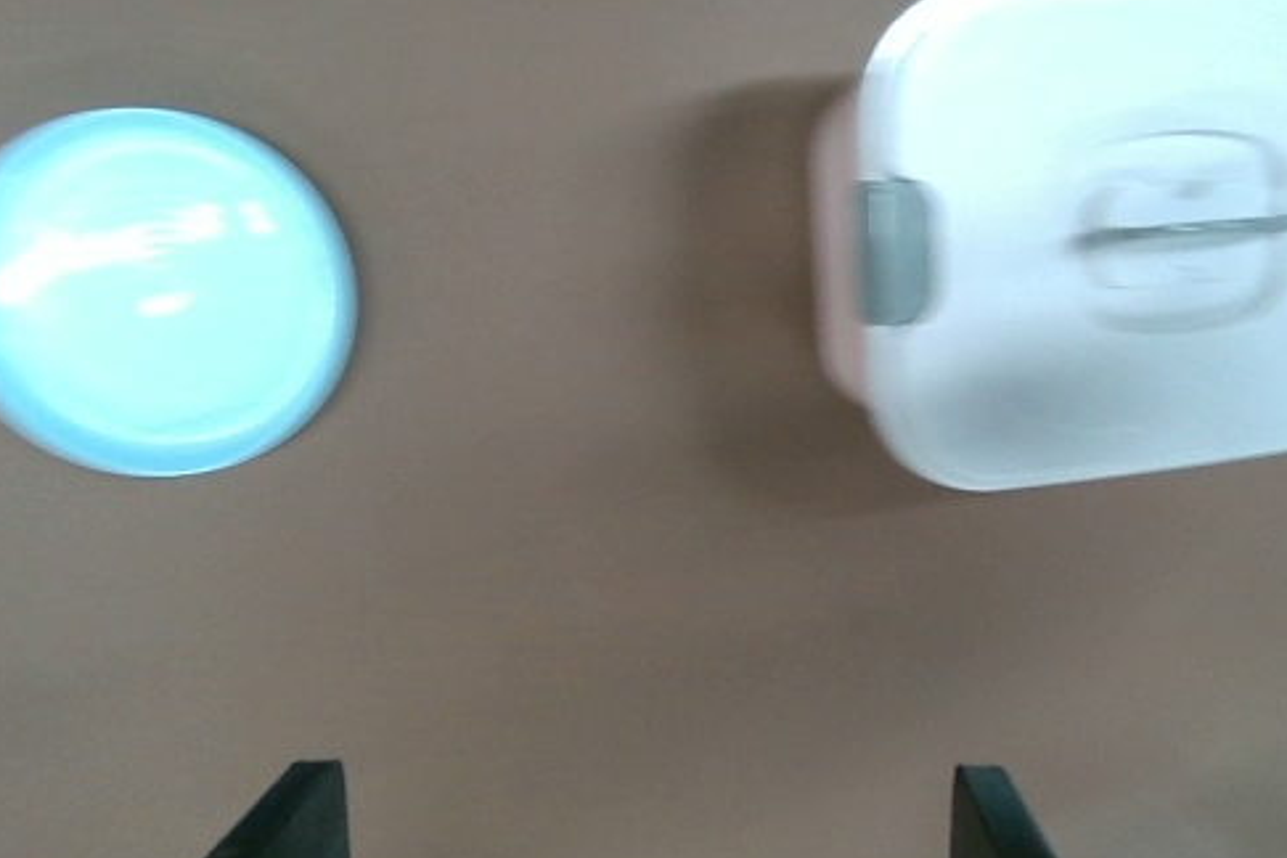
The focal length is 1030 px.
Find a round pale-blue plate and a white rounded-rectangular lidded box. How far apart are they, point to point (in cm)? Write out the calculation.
Round pale-blue plate: pixel (144, 292), depth ≈ 52.3 cm
White rounded-rectangular lidded box: pixel (1155, 226), depth ≈ 50.0 cm
Difference across the image ≈ 50.9 cm
Depth difference = 52.3 − 50.0 = 2.3 cm
Straight-line distance = √(difference across the image² + depth difference²) = √(50.9² + 2.3²) = 51.0 cm
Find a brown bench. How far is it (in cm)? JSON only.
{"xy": [573, 583], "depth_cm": 61.4}
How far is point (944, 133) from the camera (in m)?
0.463
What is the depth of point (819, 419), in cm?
63.5
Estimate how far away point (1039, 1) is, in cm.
46.2
